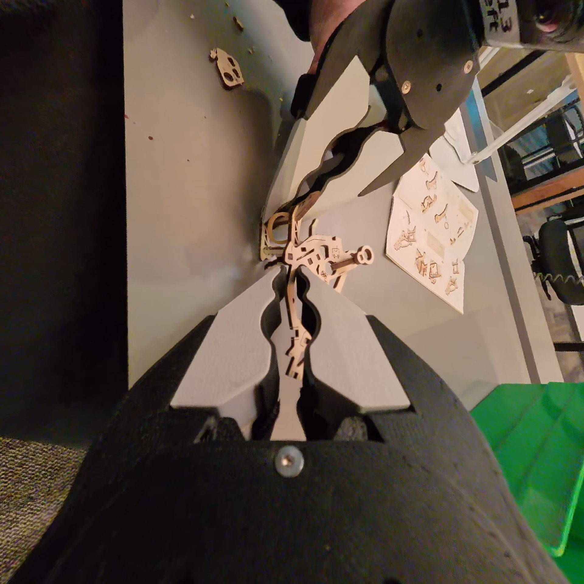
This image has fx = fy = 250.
camera distance: the spot at (x=14, y=540) less than the green box at (x=521, y=458)?
Answer:
no
Tell me how far into the scene the open instruction sheet at (x=429, y=240) sits, measured from the camera. Answer in a sentence.
Answer:
That's 32.1 cm.
Are the camera and the spot at (x=76, y=169) separated by more than 30 cm?
Answer:
no
From this vantage point, how far off is the spot at (x=238, y=380)? Answer in a sentence.
Answer:
The spot at (x=238, y=380) sits about 7.0 cm away.
Compared with the spot at (x=40, y=323), is the spot at (x=226, y=52) farther from the camera?
Answer:
yes
